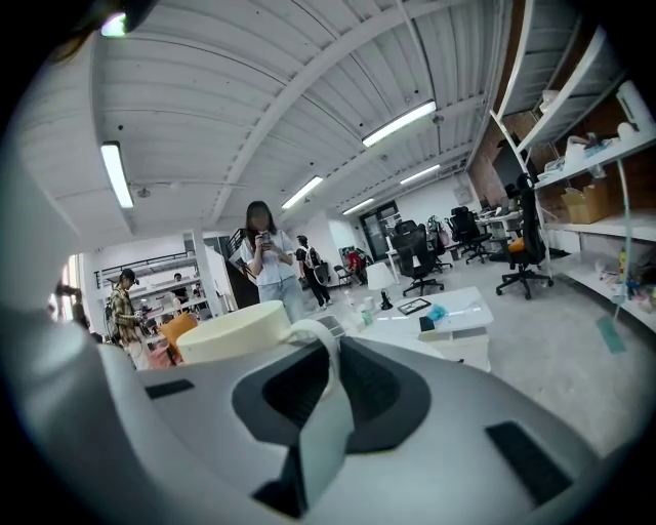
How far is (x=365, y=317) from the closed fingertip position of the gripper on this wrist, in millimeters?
1017

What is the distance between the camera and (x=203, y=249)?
9.826 feet

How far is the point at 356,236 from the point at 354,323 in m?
5.13

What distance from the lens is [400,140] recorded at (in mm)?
2629

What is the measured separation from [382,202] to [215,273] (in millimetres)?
6842

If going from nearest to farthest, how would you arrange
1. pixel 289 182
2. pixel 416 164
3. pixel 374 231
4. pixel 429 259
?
pixel 429 259 → pixel 289 182 → pixel 416 164 → pixel 374 231

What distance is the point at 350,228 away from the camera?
6.01m

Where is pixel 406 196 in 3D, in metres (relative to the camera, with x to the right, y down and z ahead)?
(2.719, -2.368, 5.094)

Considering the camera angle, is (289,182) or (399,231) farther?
(289,182)

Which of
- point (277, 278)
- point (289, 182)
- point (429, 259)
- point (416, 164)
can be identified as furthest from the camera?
point (416, 164)

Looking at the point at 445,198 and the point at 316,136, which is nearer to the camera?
the point at 316,136

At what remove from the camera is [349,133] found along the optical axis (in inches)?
89.71

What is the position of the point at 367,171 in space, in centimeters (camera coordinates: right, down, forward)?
(98.1, -247.4, 387.5)

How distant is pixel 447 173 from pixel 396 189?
6.555 feet

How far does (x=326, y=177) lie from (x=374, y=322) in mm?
3594

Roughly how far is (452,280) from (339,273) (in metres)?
3.68

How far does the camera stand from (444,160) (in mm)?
3490

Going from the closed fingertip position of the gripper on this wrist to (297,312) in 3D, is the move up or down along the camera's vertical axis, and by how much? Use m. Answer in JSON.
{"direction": "down", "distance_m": 0.375}

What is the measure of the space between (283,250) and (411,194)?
5477 millimetres

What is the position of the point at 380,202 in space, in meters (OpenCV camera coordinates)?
(1.789, -2.151, 5.331)

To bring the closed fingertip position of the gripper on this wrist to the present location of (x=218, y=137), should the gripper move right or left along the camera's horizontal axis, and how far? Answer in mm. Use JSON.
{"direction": "left", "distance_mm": 1524}

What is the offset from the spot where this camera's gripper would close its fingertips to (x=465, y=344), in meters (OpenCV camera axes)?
(0.715, 0.387, 0.499)

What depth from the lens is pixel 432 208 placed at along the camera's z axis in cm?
475.8

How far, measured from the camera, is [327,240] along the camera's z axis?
5.43 m

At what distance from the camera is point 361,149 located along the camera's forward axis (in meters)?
2.79

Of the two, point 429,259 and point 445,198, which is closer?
point 429,259

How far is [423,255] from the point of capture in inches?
81.51
